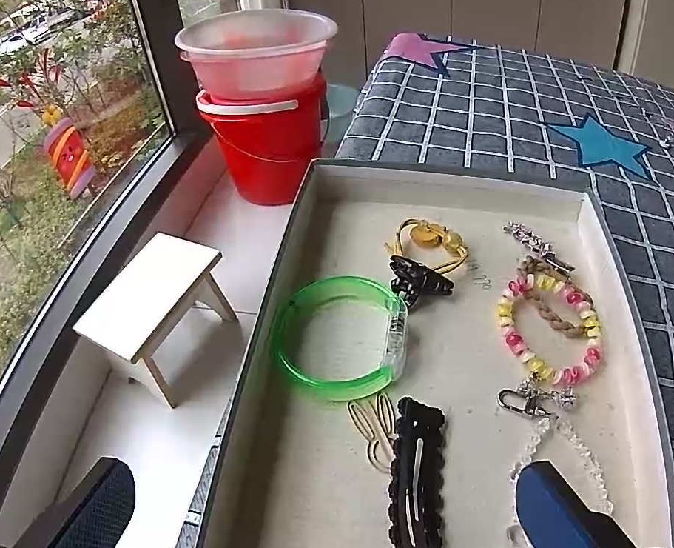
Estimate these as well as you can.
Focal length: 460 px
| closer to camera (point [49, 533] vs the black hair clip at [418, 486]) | Point [49, 533] |
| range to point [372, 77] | 53.6 cm |
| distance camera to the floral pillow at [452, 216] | Not in frame |
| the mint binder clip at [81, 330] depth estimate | Not in this picture |
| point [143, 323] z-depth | 75.8 cm |
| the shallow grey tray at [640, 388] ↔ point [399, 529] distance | 14.7 cm |
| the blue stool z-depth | Not found |
